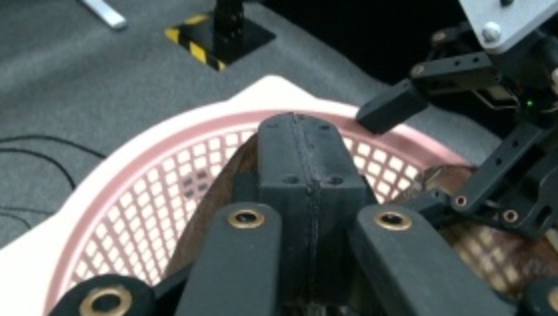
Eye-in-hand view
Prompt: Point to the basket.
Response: 135,221

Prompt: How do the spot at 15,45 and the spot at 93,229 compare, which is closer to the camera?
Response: the spot at 93,229

